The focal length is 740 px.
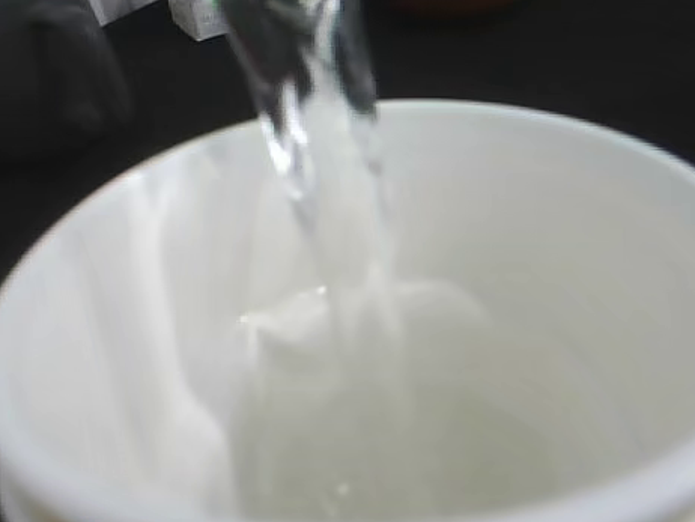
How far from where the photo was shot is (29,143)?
32.2 cm

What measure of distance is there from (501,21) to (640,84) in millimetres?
104

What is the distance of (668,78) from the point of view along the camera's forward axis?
325mm

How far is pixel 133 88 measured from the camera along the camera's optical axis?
38.2 centimetres

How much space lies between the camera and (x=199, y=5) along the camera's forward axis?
42.0 cm

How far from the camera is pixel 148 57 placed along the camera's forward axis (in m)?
0.414

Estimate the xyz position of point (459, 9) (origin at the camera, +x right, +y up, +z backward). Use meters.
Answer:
(0.063, 0.141, -0.409)

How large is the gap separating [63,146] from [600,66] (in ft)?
0.810

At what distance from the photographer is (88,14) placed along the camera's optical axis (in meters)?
0.319

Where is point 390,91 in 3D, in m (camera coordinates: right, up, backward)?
(0.020, 0.080, -0.344)

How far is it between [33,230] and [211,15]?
19.8 cm

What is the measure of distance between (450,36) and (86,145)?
0.633 feet

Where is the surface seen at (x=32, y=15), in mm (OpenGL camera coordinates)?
(-128, 100, -302)

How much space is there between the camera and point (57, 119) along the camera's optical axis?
0.321 m

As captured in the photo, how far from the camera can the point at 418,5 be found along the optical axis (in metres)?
0.417

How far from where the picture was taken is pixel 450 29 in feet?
1.305
